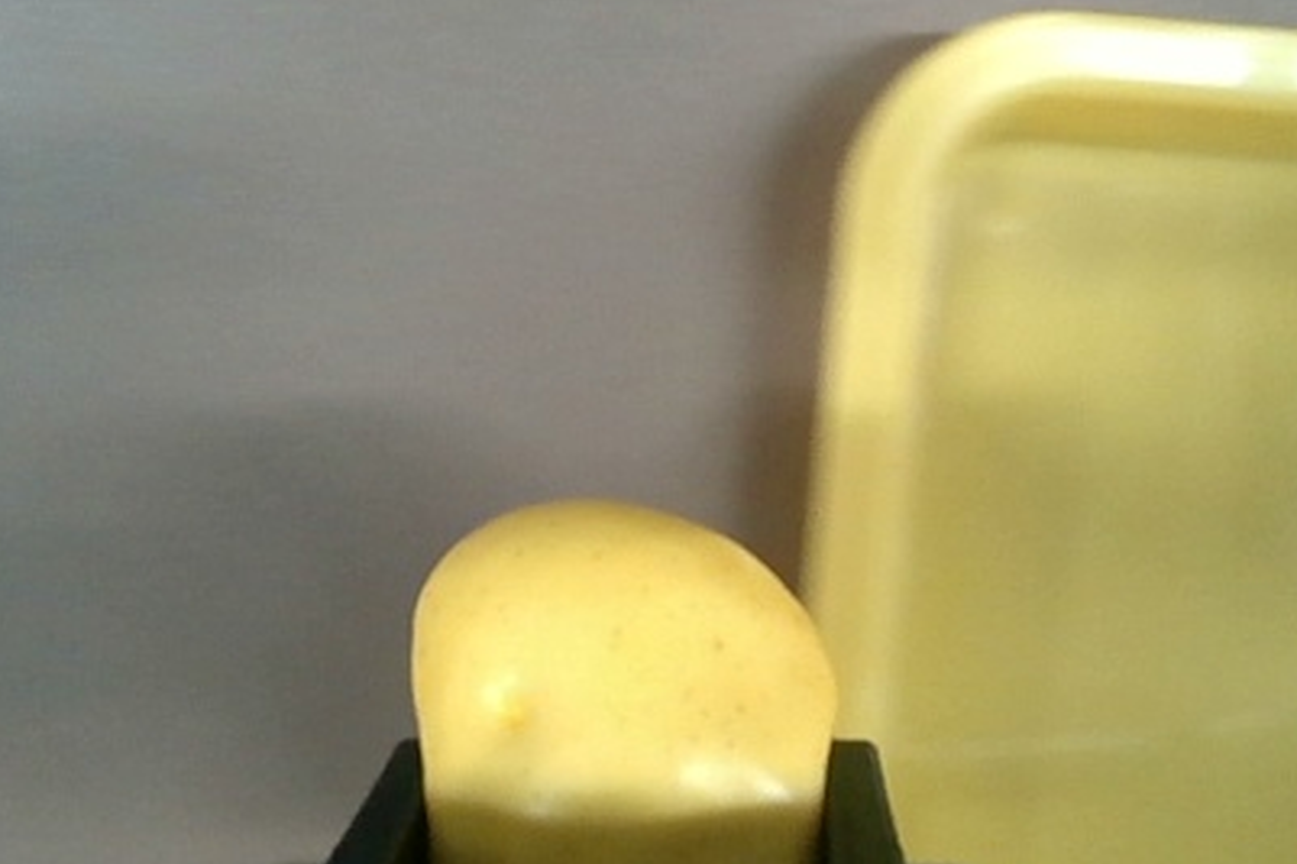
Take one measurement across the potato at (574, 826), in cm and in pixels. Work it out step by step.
True size ≈ 4.5 cm
Opposite edges: (428, 826), (819, 826)
Size in pixels = 819 - 428 = 391 px
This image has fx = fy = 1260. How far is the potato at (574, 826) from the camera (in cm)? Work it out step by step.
Distance from the camera = focal length · true size / size in pixels = 1260 · 4.5 / 391 = 14.5 cm
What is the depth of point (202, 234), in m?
0.25
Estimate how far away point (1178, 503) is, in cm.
27.9
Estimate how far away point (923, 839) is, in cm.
29.6
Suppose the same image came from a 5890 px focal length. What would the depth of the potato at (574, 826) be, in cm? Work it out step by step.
Distance from the camera = focal length · true size / size in pixels = 5890 · 4.5 / 391 = 67.8 cm
